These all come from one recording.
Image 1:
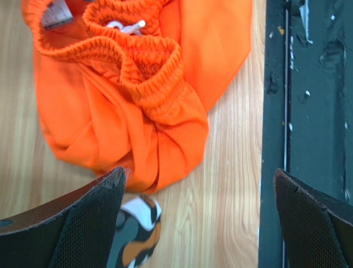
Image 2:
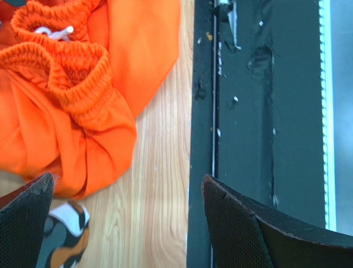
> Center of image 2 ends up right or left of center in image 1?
right
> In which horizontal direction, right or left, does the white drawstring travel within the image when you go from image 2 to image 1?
right
